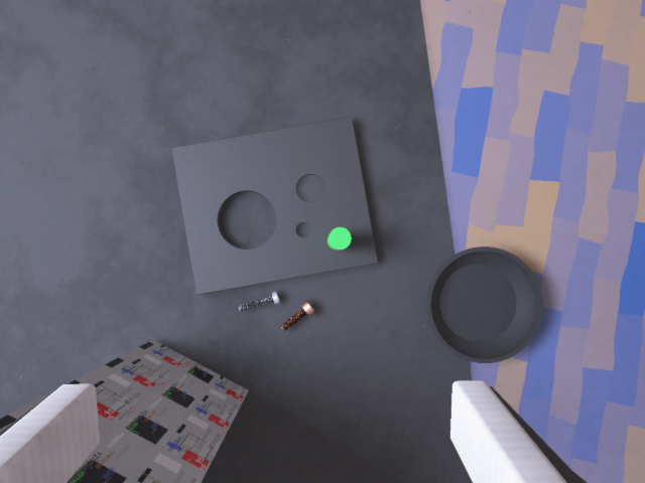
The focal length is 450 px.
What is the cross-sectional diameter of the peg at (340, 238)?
14 mm
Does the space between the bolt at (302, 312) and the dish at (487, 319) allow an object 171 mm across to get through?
Nope
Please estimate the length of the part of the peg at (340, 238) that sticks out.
52 mm
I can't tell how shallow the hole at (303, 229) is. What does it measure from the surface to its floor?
5 mm
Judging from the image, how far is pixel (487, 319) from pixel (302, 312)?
138 mm
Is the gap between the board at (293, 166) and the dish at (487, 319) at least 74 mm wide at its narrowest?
Nope
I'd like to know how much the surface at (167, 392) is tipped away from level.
90 deg
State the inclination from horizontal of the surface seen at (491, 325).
0 deg
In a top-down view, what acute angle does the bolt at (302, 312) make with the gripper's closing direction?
38 deg
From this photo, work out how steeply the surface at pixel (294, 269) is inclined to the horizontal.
0 deg
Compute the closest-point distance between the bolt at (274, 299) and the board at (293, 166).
8 mm
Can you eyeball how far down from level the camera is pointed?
89 deg
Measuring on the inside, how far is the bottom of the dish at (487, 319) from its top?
14 mm
